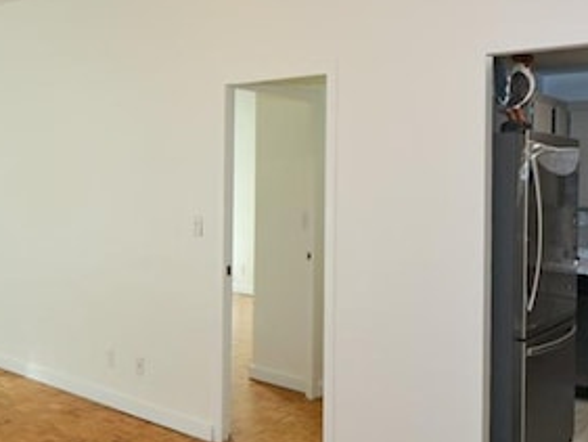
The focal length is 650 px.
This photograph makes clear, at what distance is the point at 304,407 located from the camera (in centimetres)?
454

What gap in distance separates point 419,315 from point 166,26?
2375mm

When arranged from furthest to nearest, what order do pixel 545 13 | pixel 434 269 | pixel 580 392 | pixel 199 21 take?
pixel 580 392, pixel 199 21, pixel 434 269, pixel 545 13

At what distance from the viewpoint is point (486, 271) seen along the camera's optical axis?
2786mm

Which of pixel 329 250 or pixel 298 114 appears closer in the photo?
pixel 329 250

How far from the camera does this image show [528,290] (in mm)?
3104

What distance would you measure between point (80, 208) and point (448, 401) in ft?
9.76

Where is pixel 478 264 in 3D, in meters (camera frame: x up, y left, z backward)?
(-0.19, -0.80, -2.78)

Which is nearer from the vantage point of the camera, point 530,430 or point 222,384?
point 530,430

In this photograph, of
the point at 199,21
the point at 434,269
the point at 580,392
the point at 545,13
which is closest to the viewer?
the point at 545,13

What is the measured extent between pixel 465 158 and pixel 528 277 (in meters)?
0.74

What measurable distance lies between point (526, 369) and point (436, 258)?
0.78 m

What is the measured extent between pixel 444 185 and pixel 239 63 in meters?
1.45

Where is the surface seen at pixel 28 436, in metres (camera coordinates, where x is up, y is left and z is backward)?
(-1.22, 1.51, -4.18)

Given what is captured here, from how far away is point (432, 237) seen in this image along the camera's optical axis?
9.57 feet

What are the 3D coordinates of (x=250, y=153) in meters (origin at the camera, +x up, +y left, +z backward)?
(0.93, 0.56, -8.91)

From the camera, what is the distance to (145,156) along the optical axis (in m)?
4.26

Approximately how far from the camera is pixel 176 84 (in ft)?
13.2

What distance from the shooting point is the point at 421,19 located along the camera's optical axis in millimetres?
2863

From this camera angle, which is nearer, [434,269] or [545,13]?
[545,13]

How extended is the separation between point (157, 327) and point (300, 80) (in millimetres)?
1816

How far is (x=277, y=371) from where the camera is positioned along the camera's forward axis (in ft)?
16.4

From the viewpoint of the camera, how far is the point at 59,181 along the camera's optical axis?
4931 millimetres
